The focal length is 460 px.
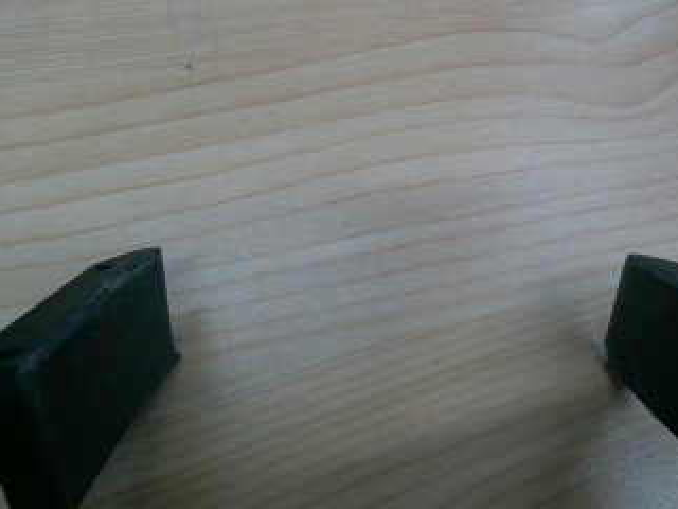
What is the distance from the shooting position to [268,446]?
9.0 cm

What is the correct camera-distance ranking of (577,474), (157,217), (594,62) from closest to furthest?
(577,474), (157,217), (594,62)

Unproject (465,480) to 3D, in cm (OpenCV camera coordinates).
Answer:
(2.4, 4.3, 8.7)

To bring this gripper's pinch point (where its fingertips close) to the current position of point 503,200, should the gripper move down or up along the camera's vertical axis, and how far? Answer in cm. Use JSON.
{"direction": "up", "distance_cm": 2.1}

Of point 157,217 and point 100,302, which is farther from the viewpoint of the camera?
point 157,217

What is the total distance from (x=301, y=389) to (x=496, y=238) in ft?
0.19

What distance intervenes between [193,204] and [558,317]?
0.290 feet

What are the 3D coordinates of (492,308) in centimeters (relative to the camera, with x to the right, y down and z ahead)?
(3.4, 1.2, 10.1)

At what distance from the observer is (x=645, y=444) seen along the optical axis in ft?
0.29

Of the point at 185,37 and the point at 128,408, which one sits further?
the point at 185,37

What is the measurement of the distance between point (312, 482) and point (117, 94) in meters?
0.11

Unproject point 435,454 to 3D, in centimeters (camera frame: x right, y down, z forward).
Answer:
(1.9, 3.9, 8.9)

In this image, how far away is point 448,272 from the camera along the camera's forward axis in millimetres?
105

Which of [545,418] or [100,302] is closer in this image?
[100,302]

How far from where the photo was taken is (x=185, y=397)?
3.69 inches

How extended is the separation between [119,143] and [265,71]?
0.04m

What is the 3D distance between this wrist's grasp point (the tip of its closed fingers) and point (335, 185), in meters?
0.03

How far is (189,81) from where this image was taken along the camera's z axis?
5.05 inches

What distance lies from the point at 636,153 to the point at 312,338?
3.81 inches

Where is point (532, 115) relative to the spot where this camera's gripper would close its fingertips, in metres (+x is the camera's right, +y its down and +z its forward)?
(0.041, -0.045, 0.010)

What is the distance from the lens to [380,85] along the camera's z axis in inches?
5.04

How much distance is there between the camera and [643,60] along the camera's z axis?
13.2 centimetres

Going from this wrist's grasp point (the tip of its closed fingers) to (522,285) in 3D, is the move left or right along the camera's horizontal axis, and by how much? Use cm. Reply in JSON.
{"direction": "right", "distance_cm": 3.0}

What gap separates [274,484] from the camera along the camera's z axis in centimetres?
8.7

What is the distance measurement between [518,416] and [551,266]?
3.5cm

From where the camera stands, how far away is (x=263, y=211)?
112 mm

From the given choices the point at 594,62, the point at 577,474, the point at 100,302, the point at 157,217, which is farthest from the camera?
the point at 594,62
